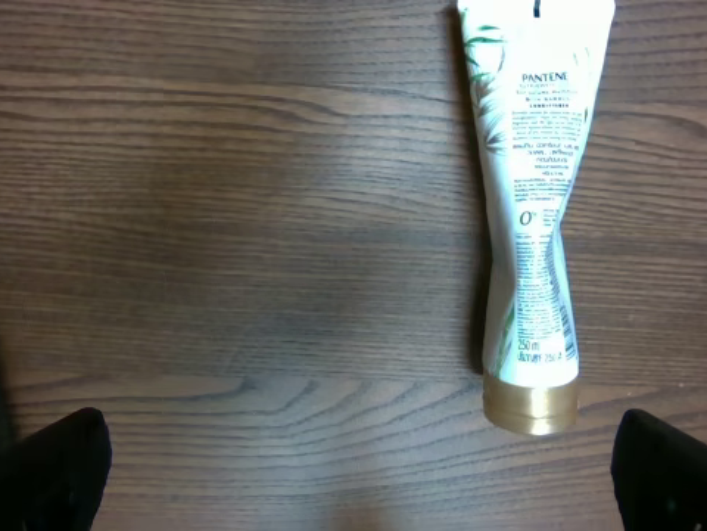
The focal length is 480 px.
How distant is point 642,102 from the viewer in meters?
0.251

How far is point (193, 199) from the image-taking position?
254 millimetres

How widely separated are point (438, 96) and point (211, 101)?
11.6 cm

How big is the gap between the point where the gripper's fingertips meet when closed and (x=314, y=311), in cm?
17.7

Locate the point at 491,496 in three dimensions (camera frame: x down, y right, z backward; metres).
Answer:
(0.148, 0.088, -0.304)

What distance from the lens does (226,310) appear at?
26.9 centimetres

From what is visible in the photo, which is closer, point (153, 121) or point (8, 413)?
point (153, 121)

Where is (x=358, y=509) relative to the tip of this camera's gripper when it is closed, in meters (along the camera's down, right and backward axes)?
(0.121, 0.004, -0.207)

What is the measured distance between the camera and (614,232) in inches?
10.51

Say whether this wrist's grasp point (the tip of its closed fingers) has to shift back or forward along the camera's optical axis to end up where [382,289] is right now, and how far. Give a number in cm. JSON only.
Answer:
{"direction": "forward", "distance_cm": 17.4}

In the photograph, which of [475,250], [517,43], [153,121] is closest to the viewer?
[517,43]

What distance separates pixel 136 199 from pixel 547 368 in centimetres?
22.7

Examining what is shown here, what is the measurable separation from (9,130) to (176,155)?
84 millimetres

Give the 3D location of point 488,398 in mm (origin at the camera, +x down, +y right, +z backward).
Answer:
(71, 72, -254)

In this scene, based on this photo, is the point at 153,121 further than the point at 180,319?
No

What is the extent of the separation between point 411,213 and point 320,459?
160 millimetres

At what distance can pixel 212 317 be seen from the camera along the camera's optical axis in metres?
0.269

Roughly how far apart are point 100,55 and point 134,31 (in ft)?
0.068

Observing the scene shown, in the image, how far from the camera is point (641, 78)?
248 mm

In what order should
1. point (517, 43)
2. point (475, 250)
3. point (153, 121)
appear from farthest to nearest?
point (475, 250), point (153, 121), point (517, 43)

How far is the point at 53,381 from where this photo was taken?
0.275 m

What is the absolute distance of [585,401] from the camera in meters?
0.291

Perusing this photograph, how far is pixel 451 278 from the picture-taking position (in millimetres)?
270

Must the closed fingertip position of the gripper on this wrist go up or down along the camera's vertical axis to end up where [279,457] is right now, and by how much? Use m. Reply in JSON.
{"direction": "down", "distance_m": 0.084}

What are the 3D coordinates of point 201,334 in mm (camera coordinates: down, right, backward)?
(39, -87, -272)

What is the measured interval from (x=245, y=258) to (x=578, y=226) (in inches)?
7.30
